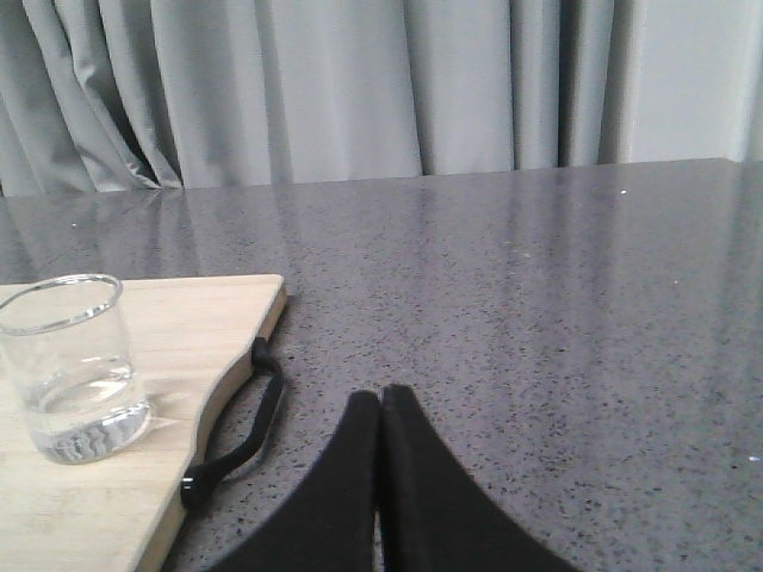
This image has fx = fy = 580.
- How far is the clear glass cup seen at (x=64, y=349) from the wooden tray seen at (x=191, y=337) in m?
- The clear glass cup seen at (x=64, y=349) and the wooden tray seen at (x=191, y=337) are 0.102 metres apart.
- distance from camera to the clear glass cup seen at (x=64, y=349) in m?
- Measured from the camera, the clear glass cup seen at (x=64, y=349) is 0.217 metres away.
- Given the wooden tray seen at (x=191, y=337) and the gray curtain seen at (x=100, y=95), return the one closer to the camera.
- Out of the wooden tray seen at (x=191, y=337) and the gray curtain seen at (x=100, y=95), closest to the camera is the wooden tray.
